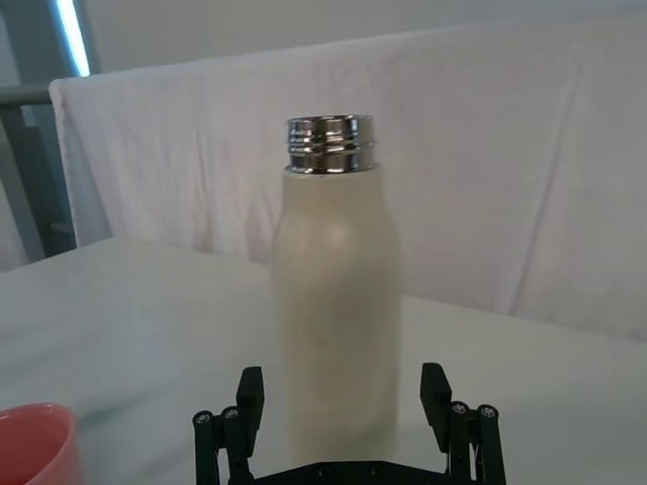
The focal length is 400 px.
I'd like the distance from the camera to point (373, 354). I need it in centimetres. Point (373, 354) appears at a camera distance of 19.1 cm.
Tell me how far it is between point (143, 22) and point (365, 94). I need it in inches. Straight-line distance, point (143, 22) to point (365, 94): 30.3 in.
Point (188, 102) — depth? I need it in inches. The depth of point (188, 102) is 26.2 in.
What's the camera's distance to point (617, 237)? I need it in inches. The depth of point (617, 237) is 16.2 in.
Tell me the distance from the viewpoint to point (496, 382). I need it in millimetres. The z-distance from the camera to point (496, 382) is 343 mm.
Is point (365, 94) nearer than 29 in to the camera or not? Yes
